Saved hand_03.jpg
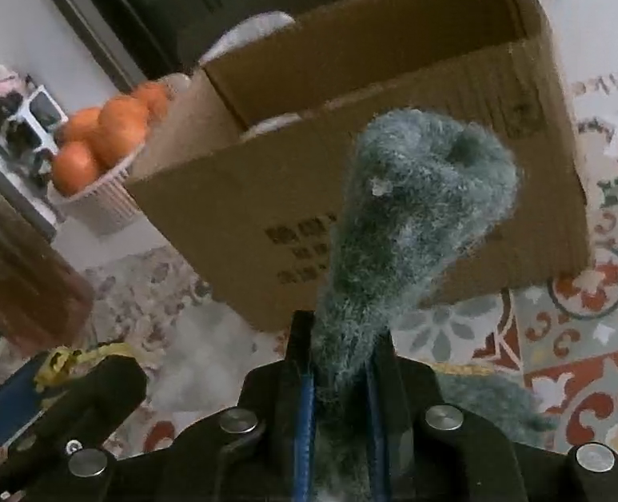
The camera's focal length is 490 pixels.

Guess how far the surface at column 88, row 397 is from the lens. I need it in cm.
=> 13.3 cm
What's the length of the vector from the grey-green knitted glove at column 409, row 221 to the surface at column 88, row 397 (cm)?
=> 10.8 cm
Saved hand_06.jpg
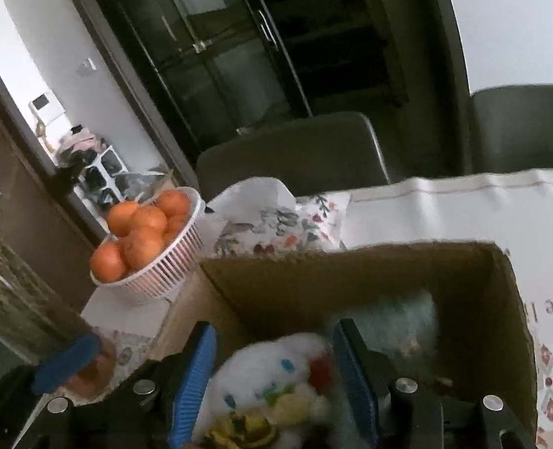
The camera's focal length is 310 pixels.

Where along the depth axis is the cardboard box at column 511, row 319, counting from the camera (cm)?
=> 12.7 cm
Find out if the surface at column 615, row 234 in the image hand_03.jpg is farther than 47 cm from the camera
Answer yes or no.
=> no
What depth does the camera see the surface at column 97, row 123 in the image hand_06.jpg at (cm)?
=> 154.2 cm
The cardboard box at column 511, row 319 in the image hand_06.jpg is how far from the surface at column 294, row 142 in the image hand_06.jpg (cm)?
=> 45.8 cm
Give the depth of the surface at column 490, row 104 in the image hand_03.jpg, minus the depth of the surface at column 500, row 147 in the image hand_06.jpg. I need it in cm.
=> -23.1 cm
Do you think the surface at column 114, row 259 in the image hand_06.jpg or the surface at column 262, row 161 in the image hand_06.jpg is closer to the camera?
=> the surface at column 114, row 259 in the image hand_06.jpg
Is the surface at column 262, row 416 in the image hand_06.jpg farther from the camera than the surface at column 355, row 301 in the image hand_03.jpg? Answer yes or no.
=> yes
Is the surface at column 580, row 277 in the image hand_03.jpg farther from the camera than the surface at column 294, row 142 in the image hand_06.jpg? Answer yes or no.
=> no
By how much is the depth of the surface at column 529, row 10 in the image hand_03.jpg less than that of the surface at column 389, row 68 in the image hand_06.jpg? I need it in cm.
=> 103.5 cm
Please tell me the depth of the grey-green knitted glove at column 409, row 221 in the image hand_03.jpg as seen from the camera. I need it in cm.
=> 8.9 cm
